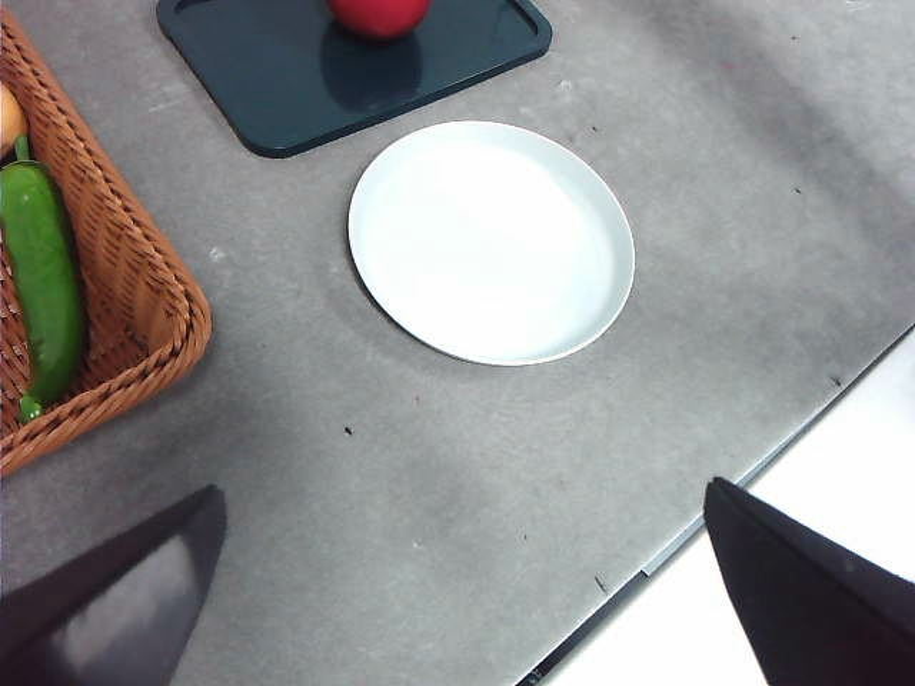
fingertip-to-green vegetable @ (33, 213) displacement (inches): left: 8.9, up: 0.6 and forward: 9.2
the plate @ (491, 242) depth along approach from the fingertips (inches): 12.7
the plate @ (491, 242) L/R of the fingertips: right
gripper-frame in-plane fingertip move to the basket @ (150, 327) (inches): left: 6.4 and down: 1.5
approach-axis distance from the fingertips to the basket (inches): 8.2
